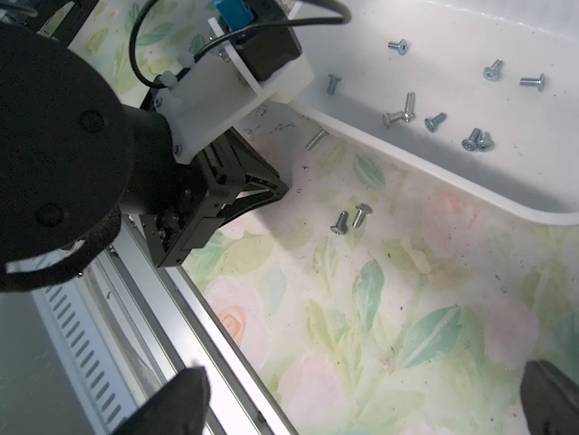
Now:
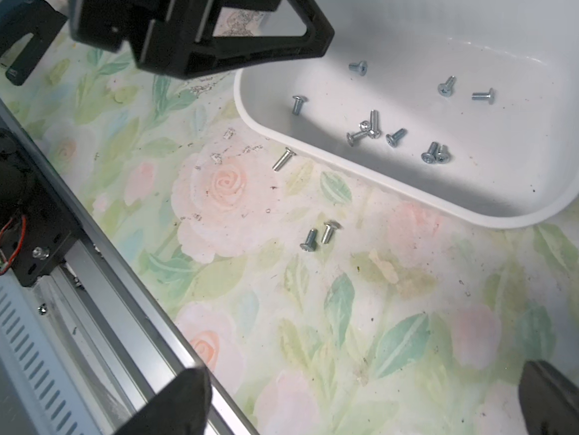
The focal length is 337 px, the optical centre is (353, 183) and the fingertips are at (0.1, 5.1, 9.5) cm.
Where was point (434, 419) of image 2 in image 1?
[461, 415]
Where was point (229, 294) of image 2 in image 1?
[257, 271]
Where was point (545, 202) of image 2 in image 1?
out of view
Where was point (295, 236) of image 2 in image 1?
[326, 218]
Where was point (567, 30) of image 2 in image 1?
out of view
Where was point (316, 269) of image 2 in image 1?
[345, 253]
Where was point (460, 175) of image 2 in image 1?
[502, 165]
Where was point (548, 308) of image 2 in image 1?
out of view
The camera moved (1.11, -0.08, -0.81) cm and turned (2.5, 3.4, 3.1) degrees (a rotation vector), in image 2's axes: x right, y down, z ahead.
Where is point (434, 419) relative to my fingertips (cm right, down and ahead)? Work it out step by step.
Same point in image 1: (461, 415)
Lens distortion: small
Corrected for the turn = (461, 415) rotated by (-2.5, -3.4, -3.1) degrees = (455, 427)
Parallax in x = 455 - 434 = 21 px
Pixels from centre = 455 - 353 = 102 px
Depth = (focal length * move right - pixels from centre * move ahead) / parallax = (337 * 1.11 - 102 * (-0.81)) / 21 = (374.07 - (-82.62)) / 21 = 456.69 / 21 = 21.7 cm
Right of the camera: about 5.2 cm
Down from the camera: about 14.1 cm
Offset = (right, down, depth) - fingertips = (5.2, 14.1, 21.7) - (0.1, 5.1, 9.5) = (5.1, 9.0, 12.2) cm
Between the fingers? no
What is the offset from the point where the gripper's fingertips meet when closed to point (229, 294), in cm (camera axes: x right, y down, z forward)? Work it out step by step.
Same point in image 1: (257, 271)
Lens distortion: small
Corrected for the turn = (257, 271) rotated by (-2.5, -3.4, -3.1) degrees = (239, 295)
Parallax in x = 239 - 229 = 10 px
Pixels from centre = 239 - 353 = -114 px
Depth = (focal length * move right - pixels from centre * move ahead) / parallax = (337 * 1.11 - (-114) * (-0.81)) / 10 = (374.07 - 92.34) / 10 = 281.73 / 10 = 28.2 cm
Right of the camera: about -10.4 cm
Down from the camera: about 8.6 cm
Offset = (right, down, depth) - fingertips = (-10.4, 8.6, 28.2) - (0.1, 5.1, 9.5) = (-10.5, 3.5, 18.7) cm
Between the fingers? no
